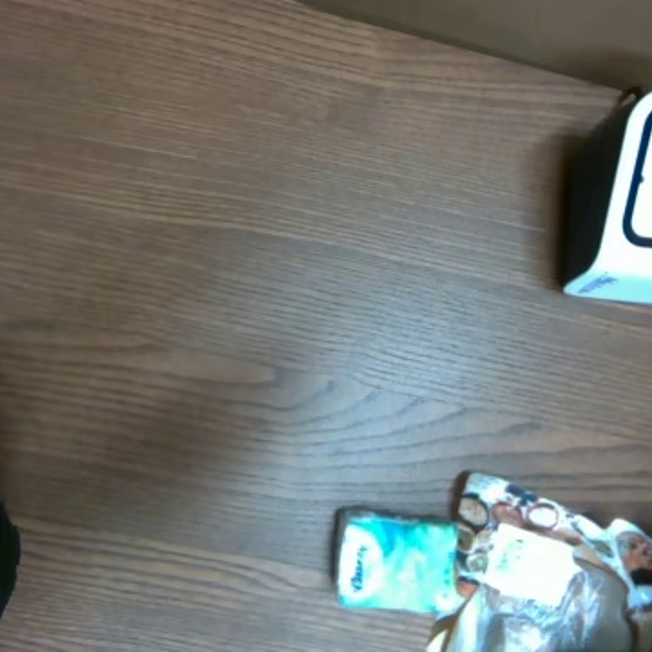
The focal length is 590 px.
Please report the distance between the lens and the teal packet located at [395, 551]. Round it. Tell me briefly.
The distance from the camera to the teal packet located at [395, 551] is 14 in.
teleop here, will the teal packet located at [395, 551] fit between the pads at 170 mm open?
Yes.
